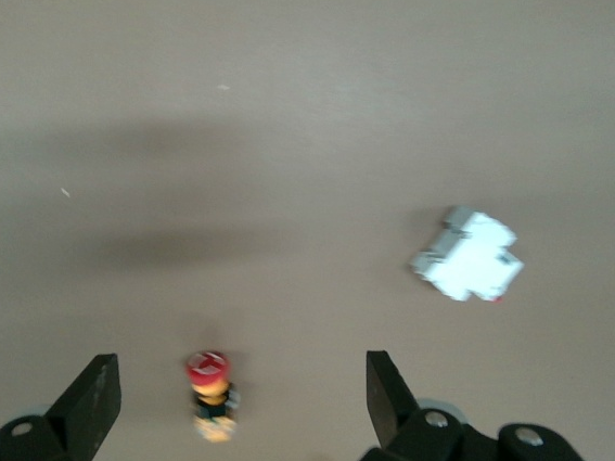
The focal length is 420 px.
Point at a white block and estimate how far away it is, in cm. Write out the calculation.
Position in the image: (466, 255)
Edge pixels: (445, 295), (497, 220)
Size in pixels = sqrt((497 - 445)^2 + (295 - 220)^2) = 91 px
Physical size: about 8.1 cm
Distance from the camera = focal length * physical size / size in pixels = 420 * 8.1 / 91 = 37.4 cm
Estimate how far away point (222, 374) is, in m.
0.388
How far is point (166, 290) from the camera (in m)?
0.394
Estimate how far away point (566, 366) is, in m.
0.441
